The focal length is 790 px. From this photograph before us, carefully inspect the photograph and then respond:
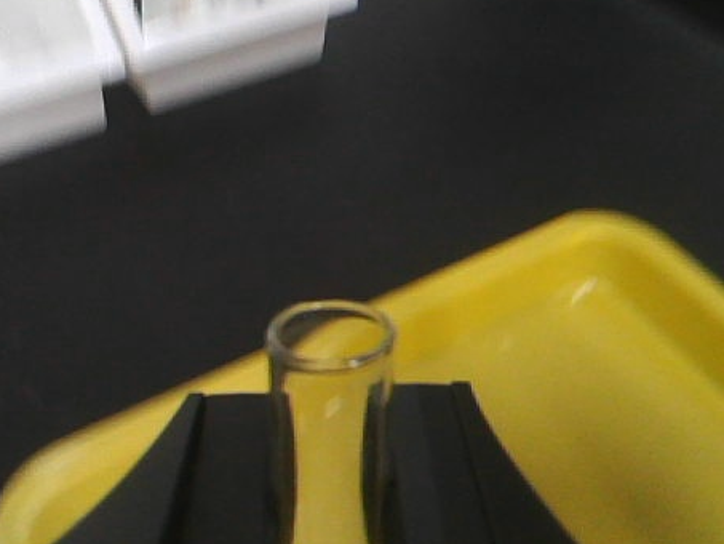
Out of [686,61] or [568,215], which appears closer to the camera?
[568,215]

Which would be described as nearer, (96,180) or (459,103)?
(96,180)

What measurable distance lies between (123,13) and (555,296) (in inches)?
11.19

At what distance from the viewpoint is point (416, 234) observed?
0.445m

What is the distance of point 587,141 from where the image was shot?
0.511 metres

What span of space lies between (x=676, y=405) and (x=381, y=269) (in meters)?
0.158

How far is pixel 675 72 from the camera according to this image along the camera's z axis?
0.568 meters

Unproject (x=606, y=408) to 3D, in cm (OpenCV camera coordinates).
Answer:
(11.6, 6.5, 38.6)

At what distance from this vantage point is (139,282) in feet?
1.343

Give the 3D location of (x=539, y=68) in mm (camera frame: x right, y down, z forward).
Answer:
(124, -144, 560)

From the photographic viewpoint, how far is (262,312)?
1.318 ft

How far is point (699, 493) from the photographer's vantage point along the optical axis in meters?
0.362

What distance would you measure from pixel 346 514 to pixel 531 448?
0.279m

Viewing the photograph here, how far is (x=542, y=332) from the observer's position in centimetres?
40.9

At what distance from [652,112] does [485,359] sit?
0.244 meters

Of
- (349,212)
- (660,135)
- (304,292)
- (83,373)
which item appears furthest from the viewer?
(660,135)

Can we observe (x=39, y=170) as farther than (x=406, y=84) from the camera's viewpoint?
No

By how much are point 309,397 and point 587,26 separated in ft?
1.833

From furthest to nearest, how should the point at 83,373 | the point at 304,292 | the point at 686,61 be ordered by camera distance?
the point at 686,61
the point at 304,292
the point at 83,373

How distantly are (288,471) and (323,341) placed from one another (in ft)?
0.062

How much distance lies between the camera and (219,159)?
0.474m

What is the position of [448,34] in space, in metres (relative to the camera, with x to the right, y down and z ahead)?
(0.063, -0.174, 0.580)

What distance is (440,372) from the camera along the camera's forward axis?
38.7cm
